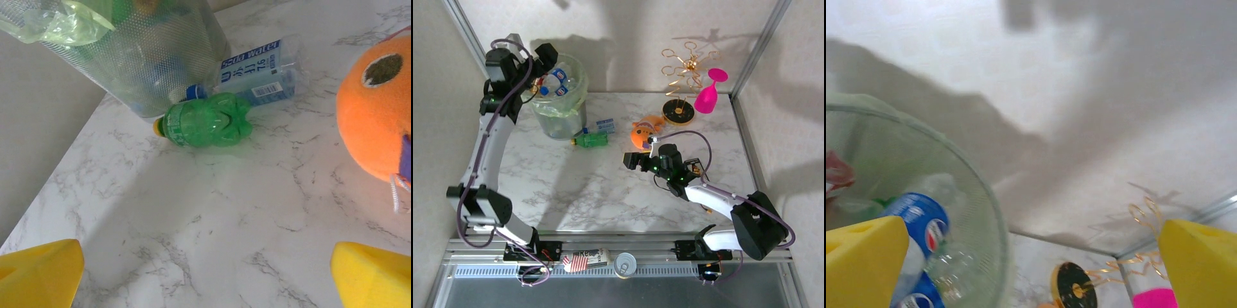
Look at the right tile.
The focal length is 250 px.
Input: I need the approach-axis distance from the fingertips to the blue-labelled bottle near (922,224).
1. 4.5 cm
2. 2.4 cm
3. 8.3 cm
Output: 3. 8.3 cm
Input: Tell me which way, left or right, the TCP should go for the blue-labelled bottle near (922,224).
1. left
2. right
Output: 1. left
